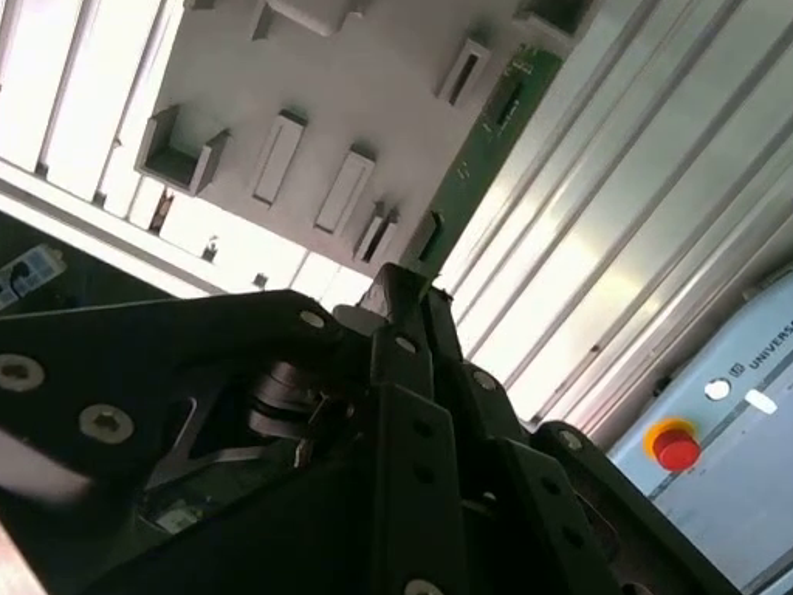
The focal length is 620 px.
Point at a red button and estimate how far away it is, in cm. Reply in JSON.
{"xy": [677, 451], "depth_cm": 42.2}
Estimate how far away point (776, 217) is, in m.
0.400
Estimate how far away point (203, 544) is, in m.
0.067
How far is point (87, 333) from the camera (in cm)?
8.3
